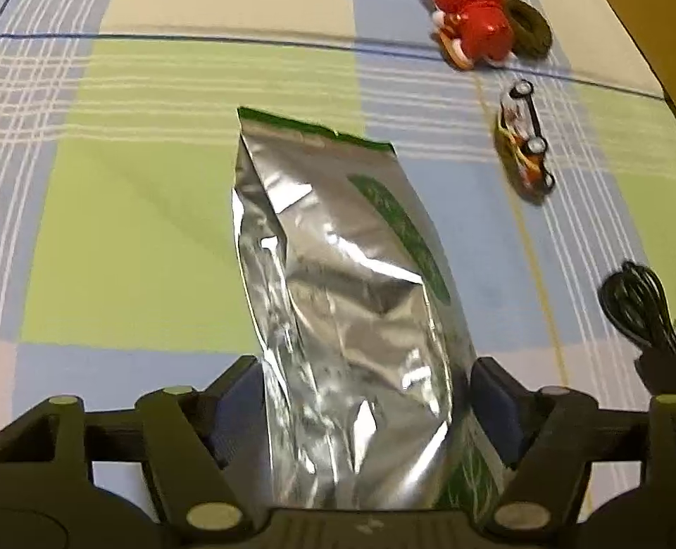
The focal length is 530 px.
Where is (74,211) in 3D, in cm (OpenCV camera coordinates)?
(-11.0, -2.5, 20.0)

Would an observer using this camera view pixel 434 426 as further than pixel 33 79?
No

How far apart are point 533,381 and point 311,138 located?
131 mm

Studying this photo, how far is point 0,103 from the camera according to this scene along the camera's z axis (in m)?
0.214

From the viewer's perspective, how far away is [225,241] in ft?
0.683

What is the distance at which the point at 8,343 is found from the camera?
0.567ft

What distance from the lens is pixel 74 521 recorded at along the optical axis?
2.26 inches

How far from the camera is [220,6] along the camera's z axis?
0.870 feet

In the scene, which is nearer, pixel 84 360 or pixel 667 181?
pixel 84 360

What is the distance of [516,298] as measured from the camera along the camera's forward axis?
0.222m

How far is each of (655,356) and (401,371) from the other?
146 mm

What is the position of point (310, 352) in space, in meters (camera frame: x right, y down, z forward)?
(-0.007, 0.021, 0.143)

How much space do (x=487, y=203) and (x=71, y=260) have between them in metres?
0.186

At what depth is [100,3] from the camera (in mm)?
251

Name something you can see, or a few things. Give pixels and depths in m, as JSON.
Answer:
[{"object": "checked tablecloth", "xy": [103, 188], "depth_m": 0.207}]

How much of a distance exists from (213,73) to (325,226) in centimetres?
13.8

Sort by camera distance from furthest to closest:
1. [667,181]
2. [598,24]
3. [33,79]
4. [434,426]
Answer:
[598,24] → [667,181] → [33,79] → [434,426]

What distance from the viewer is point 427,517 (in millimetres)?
63
